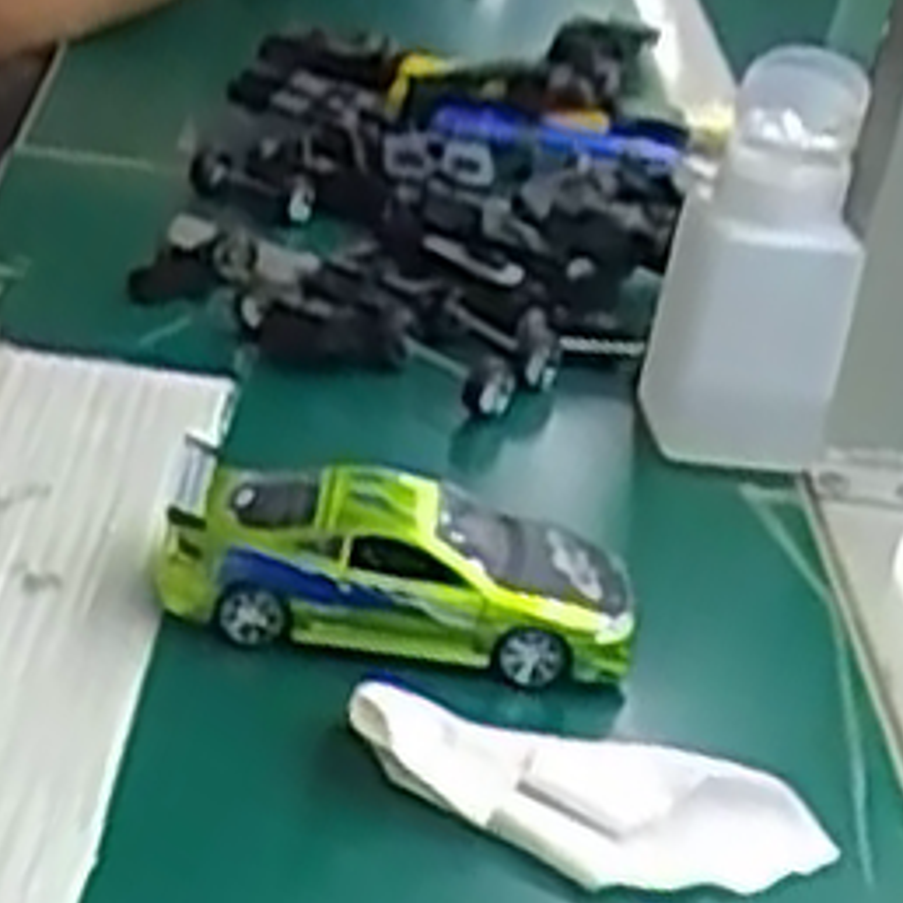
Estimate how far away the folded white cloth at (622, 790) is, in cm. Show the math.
Opposite edges: (364, 744), (838, 849)
Real span ≈ 11.9 cm
Span in the image = √((838 - 364)² + (849 - 744)²) = 485 px
Focal length ≈ 2160 px
Distance = focal length · real span / span in the image = 2160 · 11.9 / 485 = 53.0 cm
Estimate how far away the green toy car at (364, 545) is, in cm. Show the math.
Opposite edges: (162, 535), (636, 609)
Real span ≈ 13.3 cm
Span in the image = √((636 - 162)² + (609 - 535)²) = 480 px
Distance = focal length · real span / span in the image = 2160 · 13.3 / 480 = 59.9 cm
